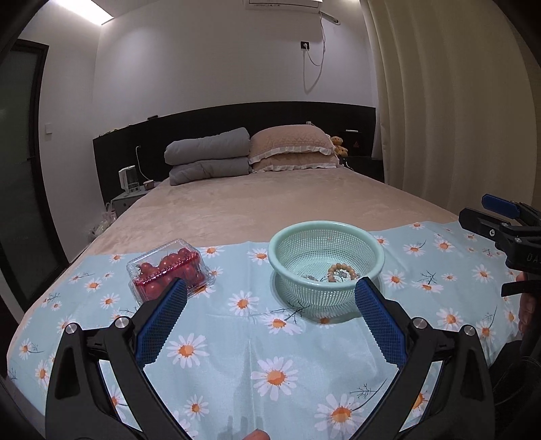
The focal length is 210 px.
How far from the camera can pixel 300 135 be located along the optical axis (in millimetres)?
1487

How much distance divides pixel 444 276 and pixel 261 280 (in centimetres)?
40.1

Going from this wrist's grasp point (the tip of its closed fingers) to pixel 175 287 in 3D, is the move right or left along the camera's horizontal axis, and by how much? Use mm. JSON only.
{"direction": "left", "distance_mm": 49}

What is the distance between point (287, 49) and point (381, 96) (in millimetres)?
1007

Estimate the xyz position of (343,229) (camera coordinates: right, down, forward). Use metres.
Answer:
(0.158, 0.020, 0.432)

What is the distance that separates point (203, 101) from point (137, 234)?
5.026 feet

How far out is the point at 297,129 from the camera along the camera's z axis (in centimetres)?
153.6

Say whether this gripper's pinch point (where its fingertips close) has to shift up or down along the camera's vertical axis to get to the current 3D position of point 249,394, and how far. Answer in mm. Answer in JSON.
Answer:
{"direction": "down", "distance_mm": 176}

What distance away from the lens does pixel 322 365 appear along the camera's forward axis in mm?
219

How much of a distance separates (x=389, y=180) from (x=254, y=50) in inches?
69.70

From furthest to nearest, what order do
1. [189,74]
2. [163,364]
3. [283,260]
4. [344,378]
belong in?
[189,74], [283,260], [163,364], [344,378]

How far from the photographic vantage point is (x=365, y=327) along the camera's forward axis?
26.3cm

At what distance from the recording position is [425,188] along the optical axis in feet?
4.09

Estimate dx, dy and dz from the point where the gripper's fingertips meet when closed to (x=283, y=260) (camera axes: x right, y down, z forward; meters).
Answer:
(0.027, 0.045, 0.281)

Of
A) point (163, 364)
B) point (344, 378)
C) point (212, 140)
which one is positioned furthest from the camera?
point (212, 140)

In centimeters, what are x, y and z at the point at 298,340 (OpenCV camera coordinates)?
(4.1, 17.3, 26.2)

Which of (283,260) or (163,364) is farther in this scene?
(283,260)

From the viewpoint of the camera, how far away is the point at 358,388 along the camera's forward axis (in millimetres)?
179

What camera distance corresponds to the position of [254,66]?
157.7 cm

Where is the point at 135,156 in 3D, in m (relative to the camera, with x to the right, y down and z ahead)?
(-1.323, -0.626, 1.668)

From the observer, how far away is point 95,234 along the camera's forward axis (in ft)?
5.03

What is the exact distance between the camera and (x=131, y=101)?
1.49 meters

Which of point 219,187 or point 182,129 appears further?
point 182,129

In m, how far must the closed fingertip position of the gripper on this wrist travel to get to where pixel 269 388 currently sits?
0.18

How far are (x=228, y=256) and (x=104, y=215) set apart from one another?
6.983 feet

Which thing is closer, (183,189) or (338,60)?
(183,189)

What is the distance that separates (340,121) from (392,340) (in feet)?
7.03
